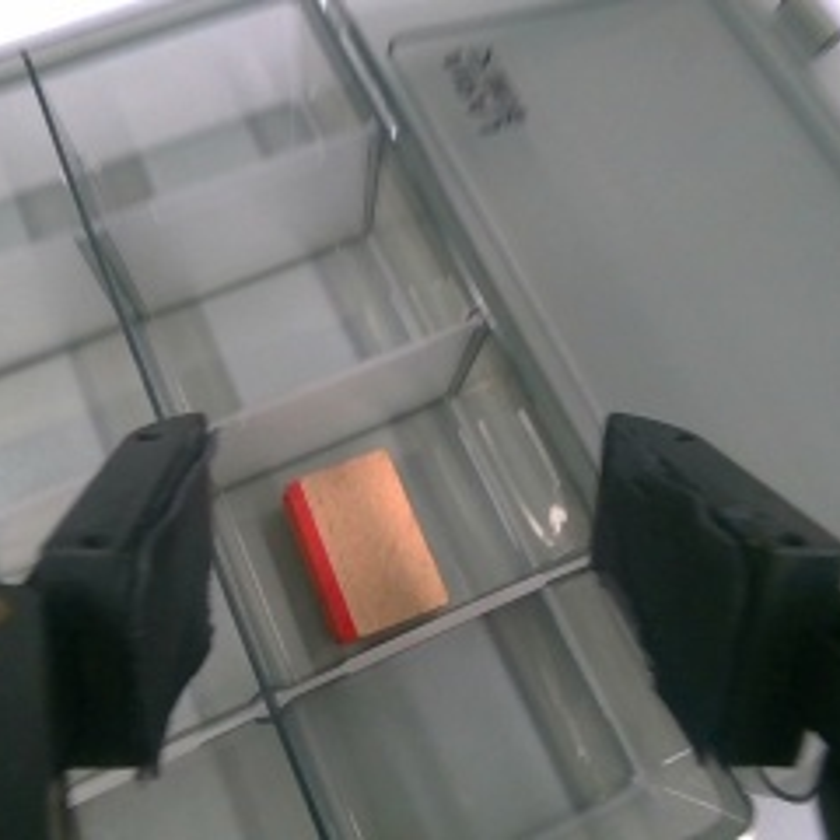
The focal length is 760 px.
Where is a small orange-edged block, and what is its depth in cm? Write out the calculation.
Position in the image: (362, 544)
Edge pixels: (336, 468), (394, 626)
Apparent size = sqrt((394 - 336)^2 + (626 - 468)^2) = 168 px
True size ≈ 3.4 cm
Distance = focal length * true size / apparent size = 760 * 3.4 / 168 = 15.4 cm
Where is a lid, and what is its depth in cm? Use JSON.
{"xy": [733, 302], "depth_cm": 18.8}
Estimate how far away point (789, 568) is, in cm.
6.6
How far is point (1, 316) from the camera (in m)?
0.163
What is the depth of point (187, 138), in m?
0.203
